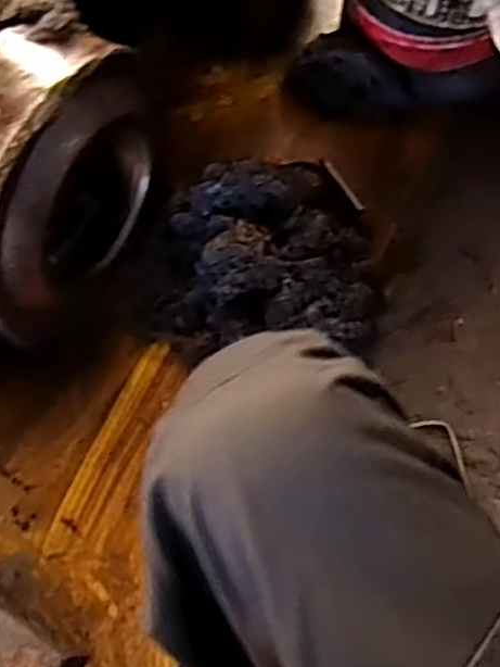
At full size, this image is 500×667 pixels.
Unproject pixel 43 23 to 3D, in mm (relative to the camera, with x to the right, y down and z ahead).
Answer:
(-182, -274, 646)

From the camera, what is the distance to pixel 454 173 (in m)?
0.942

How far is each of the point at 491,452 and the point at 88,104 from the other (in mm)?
551

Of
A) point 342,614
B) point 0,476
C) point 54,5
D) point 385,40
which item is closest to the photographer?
point 342,614

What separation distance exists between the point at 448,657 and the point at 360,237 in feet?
2.052

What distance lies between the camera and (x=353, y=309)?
2.753 ft

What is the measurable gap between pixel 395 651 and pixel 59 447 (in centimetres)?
57.5

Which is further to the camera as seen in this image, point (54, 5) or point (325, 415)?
point (54, 5)

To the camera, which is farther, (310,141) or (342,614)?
(310,141)

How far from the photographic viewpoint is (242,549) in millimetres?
320

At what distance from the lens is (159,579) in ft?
1.199

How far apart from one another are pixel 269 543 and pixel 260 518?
0.036 ft

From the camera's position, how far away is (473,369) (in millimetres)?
851

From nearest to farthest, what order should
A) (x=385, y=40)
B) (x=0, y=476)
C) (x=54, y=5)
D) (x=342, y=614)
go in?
(x=342, y=614) → (x=54, y=5) → (x=0, y=476) → (x=385, y=40)

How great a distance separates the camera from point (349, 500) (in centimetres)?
31.7

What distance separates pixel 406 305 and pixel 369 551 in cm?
59.7

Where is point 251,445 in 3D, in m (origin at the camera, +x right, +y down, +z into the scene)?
(0.000, 0.050, 0.326)

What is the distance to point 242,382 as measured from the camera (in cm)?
34.6

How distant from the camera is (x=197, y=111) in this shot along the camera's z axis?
38.96 inches

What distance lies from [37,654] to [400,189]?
26.00 inches

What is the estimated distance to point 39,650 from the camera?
63.1cm

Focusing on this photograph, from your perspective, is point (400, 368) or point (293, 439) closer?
point (293, 439)

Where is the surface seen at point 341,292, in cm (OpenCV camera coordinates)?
(10.3, -4.6, 83.8)
